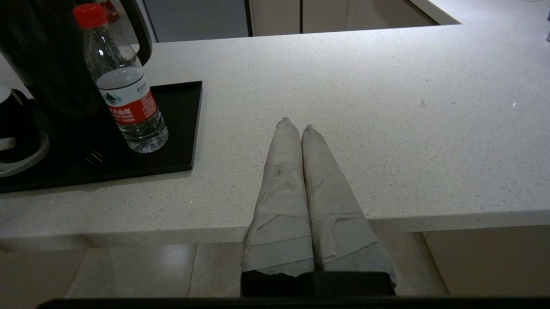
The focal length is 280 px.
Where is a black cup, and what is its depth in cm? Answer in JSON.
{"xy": [19, 138], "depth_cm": 42.2}
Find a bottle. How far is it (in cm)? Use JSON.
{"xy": [113, 63], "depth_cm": 35.5}
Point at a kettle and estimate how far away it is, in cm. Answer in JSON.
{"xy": [41, 37], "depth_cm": 34.7}
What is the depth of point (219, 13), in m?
1.751
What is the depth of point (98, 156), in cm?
42.8
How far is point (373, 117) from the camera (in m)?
0.488
